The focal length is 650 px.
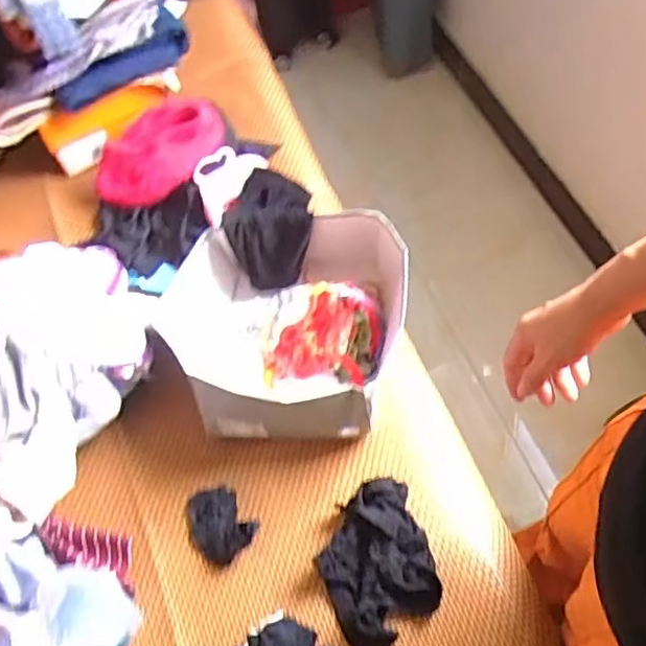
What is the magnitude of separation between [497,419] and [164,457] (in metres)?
0.823

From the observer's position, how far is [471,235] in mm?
1715

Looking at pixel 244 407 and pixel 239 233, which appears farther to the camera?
pixel 239 233

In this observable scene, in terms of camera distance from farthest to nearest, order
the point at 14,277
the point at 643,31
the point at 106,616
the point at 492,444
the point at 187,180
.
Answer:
the point at 643,31, the point at 492,444, the point at 187,180, the point at 14,277, the point at 106,616

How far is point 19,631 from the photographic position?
59.7 cm

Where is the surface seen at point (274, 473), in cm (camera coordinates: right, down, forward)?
(-6.3, 19.4, 82.6)

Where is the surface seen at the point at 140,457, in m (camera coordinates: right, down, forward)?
(-0.248, 0.184, 0.879)

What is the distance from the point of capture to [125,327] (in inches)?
35.87

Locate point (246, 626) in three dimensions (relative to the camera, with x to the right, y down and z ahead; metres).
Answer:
(-0.090, 0.353, 0.728)

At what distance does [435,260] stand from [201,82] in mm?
679

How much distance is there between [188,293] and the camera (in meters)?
0.972

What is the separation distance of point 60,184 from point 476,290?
36.84 inches

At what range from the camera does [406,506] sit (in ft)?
2.532

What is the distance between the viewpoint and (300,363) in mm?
859

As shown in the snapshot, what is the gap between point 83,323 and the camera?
875 millimetres

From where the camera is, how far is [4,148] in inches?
45.51

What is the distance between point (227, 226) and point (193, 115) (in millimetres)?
306

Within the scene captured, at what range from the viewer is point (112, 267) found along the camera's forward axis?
1.024m

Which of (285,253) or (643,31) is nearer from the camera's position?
(285,253)

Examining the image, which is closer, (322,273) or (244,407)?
(244,407)

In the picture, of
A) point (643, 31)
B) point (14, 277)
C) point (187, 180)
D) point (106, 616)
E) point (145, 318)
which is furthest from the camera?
point (643, 31)

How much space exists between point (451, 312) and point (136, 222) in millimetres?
762

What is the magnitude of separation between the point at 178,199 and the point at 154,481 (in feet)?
1.608
